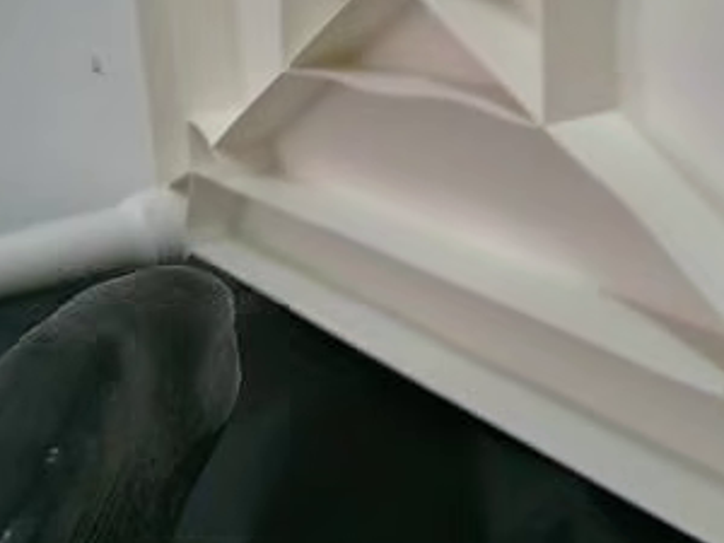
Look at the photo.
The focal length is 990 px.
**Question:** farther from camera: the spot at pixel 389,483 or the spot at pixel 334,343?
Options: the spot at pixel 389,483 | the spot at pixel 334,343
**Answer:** the spot at pixel 334,343

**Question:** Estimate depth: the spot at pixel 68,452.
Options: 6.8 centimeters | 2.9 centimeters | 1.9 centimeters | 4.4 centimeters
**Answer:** 6.8 centimeters

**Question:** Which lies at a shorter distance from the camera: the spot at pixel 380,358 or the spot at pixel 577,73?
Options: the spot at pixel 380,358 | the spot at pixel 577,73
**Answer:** the spot at pixel 577,73

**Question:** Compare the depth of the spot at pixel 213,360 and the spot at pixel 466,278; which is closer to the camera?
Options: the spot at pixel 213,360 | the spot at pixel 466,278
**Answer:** the spot at pixel 213,360

